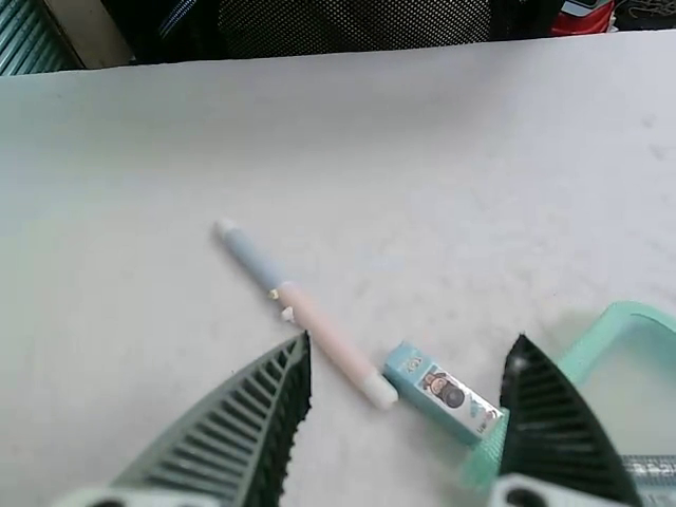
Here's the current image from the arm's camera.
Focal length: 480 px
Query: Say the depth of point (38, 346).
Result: 224 millimeters
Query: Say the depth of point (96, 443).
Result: 196 millimeters
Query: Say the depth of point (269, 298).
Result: 236 millimeters
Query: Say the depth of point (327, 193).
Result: 281 millimeters
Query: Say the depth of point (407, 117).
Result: 324 millimeters
